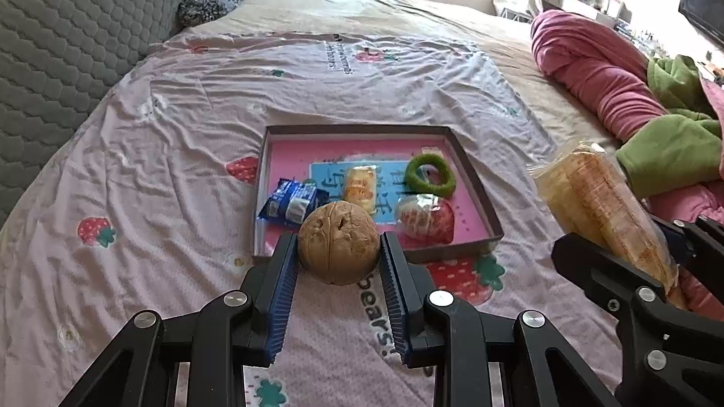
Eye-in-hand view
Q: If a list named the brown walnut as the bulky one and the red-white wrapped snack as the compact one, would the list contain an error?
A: yes
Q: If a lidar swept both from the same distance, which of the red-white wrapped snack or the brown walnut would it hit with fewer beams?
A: the brown walnut
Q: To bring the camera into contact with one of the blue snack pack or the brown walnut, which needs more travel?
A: the blue snack pack
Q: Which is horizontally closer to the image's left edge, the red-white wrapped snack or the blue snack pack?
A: the blue snack pack
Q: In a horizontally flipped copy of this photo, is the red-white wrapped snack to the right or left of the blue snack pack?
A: left
